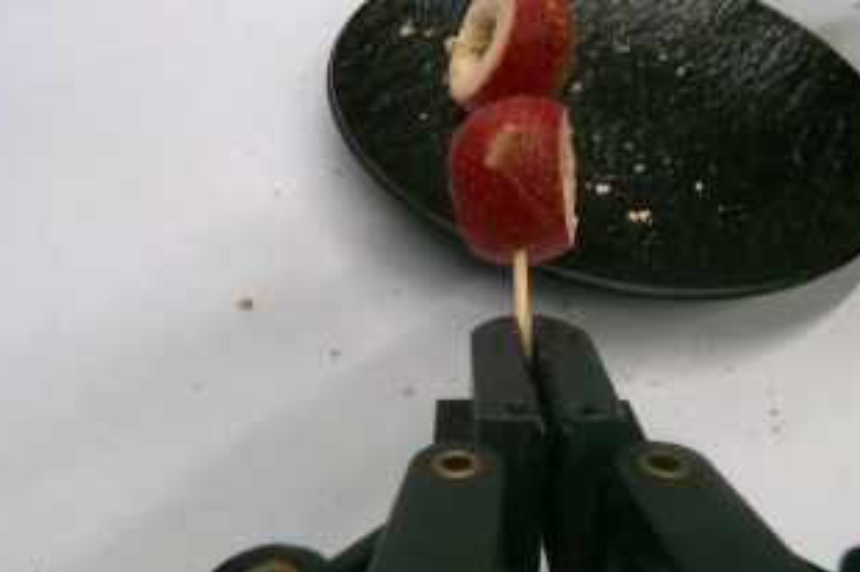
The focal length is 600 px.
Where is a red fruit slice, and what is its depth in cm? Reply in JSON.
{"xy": [509, 162], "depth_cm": 8.8}
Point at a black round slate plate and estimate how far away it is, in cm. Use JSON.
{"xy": [733, 134], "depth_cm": 23.0}
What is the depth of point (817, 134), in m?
0.226
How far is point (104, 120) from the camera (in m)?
0.221
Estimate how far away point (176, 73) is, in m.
0.241
